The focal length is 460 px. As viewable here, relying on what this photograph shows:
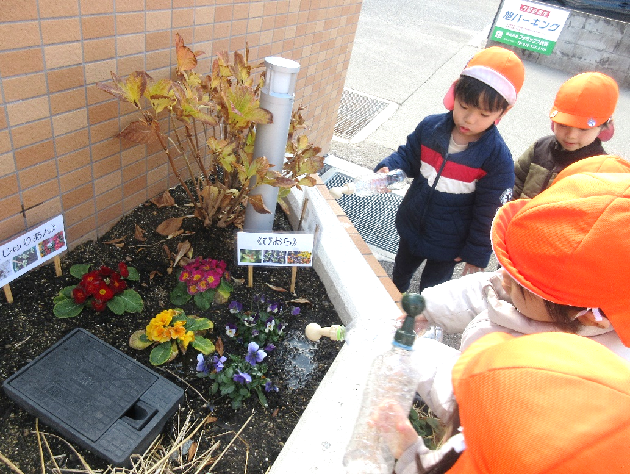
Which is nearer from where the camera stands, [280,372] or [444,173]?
[280,372]

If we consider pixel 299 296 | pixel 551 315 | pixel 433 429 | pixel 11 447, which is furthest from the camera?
pixel 299 296

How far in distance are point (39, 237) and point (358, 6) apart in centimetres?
316

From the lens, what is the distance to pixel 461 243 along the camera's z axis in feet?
8.05

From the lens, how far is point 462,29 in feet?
38.3

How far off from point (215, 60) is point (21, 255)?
108cm

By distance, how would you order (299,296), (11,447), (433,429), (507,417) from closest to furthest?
(507,417)
(11,447)
(433,429)
(299,296)

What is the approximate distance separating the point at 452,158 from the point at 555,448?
5.50 ft

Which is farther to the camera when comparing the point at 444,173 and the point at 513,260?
the point at 444,173

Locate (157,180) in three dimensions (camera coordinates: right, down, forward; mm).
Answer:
(-830, -295, 2408)

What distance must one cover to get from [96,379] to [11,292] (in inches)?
22.2

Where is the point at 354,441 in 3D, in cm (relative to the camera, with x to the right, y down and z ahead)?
(13, 69, 154)

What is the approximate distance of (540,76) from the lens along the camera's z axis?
31.7 ft

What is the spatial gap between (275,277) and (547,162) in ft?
5.50

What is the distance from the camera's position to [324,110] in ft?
13.3

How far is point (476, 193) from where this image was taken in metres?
2.28

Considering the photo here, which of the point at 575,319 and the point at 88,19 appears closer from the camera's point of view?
the point at 575,319

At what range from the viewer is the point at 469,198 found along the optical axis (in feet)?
7.61

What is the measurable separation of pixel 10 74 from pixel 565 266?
174 centimetres

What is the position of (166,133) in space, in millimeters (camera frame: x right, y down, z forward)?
(-751, -523, 2311)

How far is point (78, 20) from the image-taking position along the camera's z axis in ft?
5.32

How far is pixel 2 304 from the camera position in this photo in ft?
5.72

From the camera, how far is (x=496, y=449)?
792 millimetres
